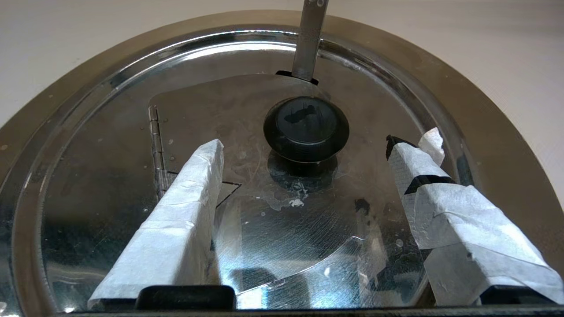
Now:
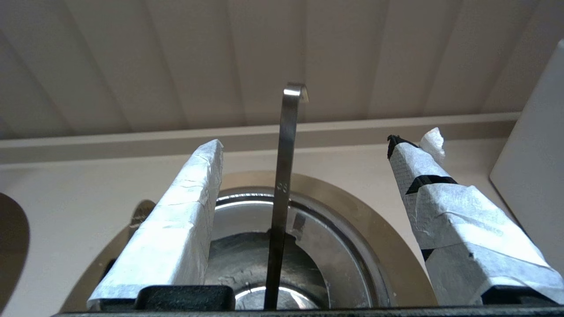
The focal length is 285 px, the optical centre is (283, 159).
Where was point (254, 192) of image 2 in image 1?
[271, 29]
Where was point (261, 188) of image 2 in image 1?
[281, 27]
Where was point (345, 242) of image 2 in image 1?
[402, 96]
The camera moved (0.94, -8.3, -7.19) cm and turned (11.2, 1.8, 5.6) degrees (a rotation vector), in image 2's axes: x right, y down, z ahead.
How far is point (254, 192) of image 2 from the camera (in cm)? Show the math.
Same point in image 1: (271, 29)
Lens distortion: small
With the camera's turn undone = (271, 29) rotated by (-11.2, -1.8, -5.6) degrees = (254, 93)
Disparity in y = 93 - 192 = -99 px
Pixels from centre = 93 - 159 = -66 px
Depth = (focal length * move down - pixels from centre * move ahead) / disparity = (285 * (-8.3) - (-66) * (-7.19)) / (-99) = (-2365.5 - 474.54) / (-99) = -2840.04 / (-99) = 28.7 cm
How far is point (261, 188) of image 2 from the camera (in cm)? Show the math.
Same point in image 1: (281, 27)
Lens distortion: small
With the camera's turn undone = (281, 27) rotated by (-11.2, -1.8, -5.6) degrees = (263, 91)
Disparity in y = 91 - 188 = -97 px
Pixels from centre = 91 - 159 = -68 px
Depth = (focal length * move down - pixels from centre * move ahead) / disparity = (285 * (-8.3) - (-68) * (-7.19)) / (-97) = (-2365.5 - 488.92) / (-97) = -2854.42 / (-97) = 29.4 cm
